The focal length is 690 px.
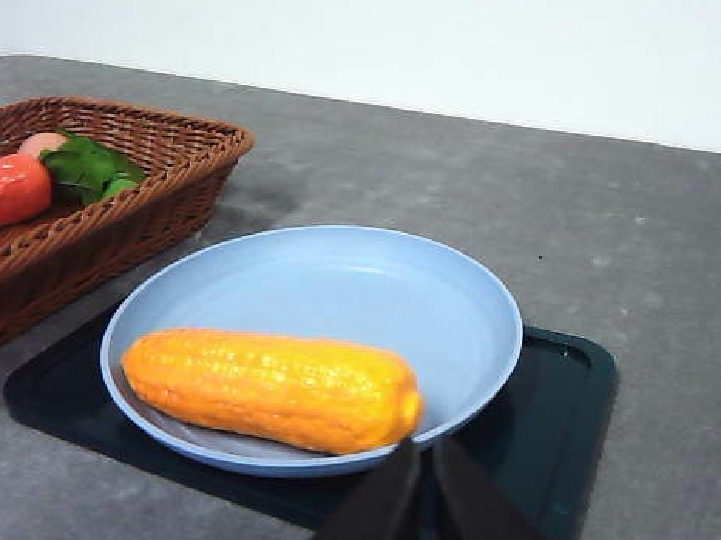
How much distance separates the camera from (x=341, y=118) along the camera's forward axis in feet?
2.472

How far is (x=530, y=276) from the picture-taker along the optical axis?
44.3 cm

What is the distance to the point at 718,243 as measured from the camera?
483 millimetres

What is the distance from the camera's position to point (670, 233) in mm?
497

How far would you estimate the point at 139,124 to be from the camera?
0.540m

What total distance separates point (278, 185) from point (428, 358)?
10.89 inches

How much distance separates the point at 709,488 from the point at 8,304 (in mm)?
338

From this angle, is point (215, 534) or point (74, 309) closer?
point (215, 534)

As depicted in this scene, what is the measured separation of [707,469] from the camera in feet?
0.954

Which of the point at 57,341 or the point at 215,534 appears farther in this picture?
the point at 57,341

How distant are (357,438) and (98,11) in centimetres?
79.8

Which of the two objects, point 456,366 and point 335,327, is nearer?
point 456,366

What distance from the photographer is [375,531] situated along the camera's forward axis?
8.6cm

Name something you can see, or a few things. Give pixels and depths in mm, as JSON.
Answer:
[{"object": "orange-yellow corn", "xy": [275, 386], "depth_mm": 280}, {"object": "brown wicker basket", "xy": [57, 236], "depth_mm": 360}, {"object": "flat black tray", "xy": [564, 383], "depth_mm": 341}, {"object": "light-blue plate", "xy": [365, 293], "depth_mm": 407}]

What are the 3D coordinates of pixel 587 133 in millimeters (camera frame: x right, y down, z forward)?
(232, -140, 700)

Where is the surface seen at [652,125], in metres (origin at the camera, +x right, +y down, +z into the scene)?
(0.287, -0.142, 0.669)

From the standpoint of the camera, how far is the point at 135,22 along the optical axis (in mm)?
880

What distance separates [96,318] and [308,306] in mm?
113
